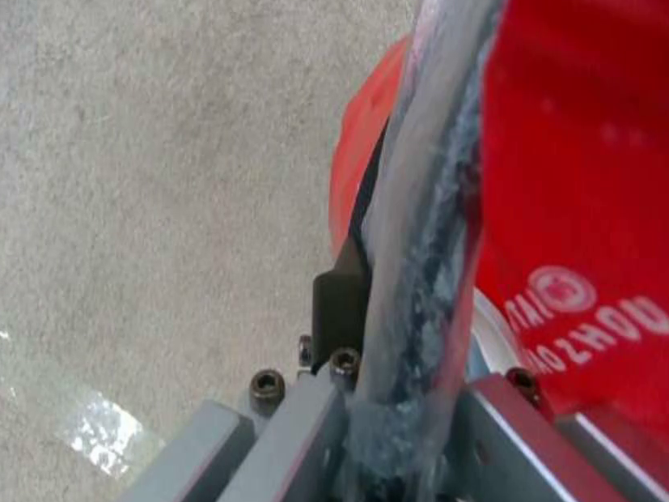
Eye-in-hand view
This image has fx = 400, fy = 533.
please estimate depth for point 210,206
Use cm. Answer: 40.4 cm
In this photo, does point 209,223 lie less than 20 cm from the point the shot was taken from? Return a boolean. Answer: False
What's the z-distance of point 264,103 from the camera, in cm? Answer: 42.5 cm
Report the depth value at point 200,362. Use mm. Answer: 388 mm
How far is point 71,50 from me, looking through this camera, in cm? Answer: 39.3 cm
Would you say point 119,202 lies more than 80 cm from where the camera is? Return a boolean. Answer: False
